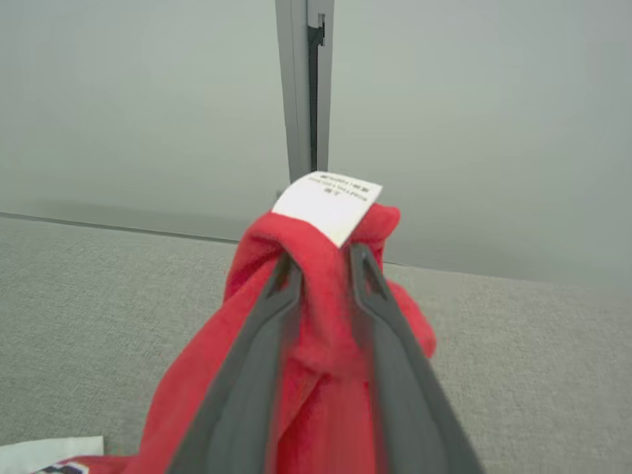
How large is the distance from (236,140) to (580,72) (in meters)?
0.47

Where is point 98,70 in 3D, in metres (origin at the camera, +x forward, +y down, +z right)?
(0.467, -0.242, -0.316)

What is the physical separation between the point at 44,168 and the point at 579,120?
90.3 centimetres

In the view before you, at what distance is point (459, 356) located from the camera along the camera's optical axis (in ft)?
0.75

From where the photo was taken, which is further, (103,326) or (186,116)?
(186,116)

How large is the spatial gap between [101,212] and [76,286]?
0.50 meters

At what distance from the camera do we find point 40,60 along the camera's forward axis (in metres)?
0.47

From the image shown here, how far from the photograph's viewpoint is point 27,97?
0.52m

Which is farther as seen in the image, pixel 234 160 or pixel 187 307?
pixel 234 160

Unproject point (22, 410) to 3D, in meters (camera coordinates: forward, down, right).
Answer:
(0.200, 0.109, -0.184)

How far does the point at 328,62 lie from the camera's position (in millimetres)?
406

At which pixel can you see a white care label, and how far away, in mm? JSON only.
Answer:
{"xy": [330, 203], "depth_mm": 102}

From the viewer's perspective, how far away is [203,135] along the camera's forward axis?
20.27 inches

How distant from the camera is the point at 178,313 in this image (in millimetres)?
257

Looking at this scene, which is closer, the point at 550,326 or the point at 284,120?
the point at 550,326

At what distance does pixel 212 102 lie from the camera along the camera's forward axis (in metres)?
0.47

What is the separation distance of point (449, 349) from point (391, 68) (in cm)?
33.8

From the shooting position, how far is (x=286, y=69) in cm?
42.2
